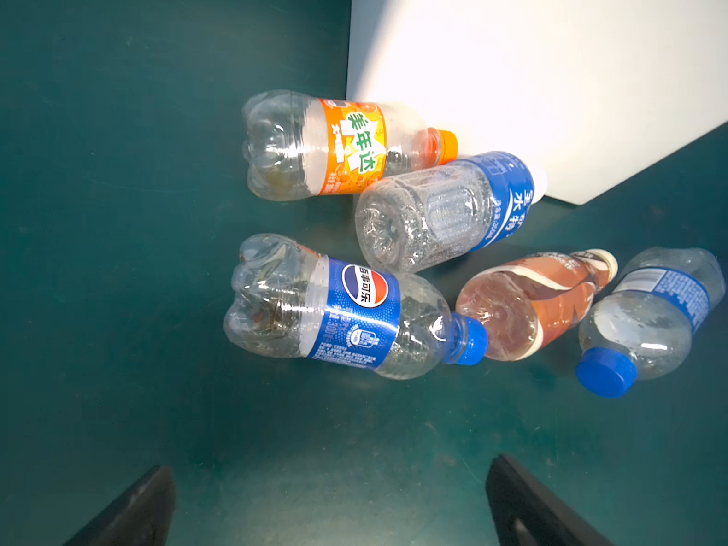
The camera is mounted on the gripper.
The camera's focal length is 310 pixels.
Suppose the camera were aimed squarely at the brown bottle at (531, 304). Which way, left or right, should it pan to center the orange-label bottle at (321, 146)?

Left

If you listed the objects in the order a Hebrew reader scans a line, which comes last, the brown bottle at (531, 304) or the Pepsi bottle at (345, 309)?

The Pepsi bottle

